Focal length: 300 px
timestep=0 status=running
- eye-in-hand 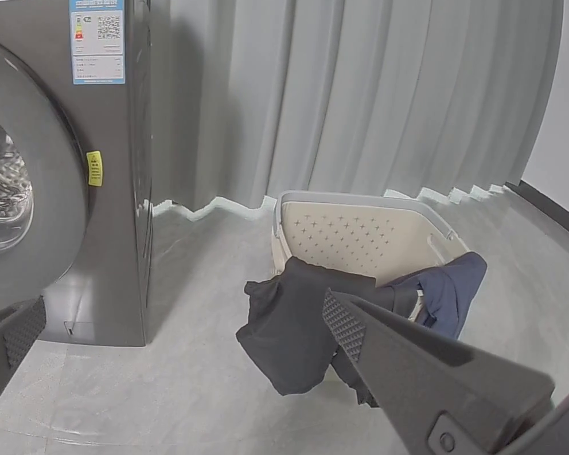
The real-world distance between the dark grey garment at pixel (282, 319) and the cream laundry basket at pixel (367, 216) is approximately 345 millimeters.
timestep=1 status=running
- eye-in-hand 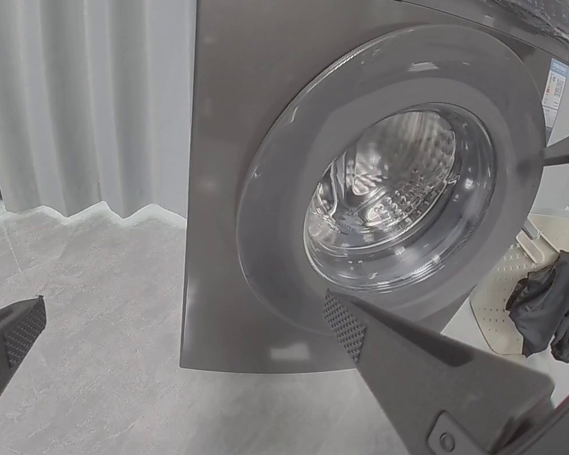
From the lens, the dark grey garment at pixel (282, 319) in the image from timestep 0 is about 504 millimeters away.
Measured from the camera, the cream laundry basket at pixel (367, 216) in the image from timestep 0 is 735 millimeters away.
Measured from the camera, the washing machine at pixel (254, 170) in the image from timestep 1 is 318 millimeters away.
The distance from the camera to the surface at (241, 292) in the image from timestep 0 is 869 millimeters.
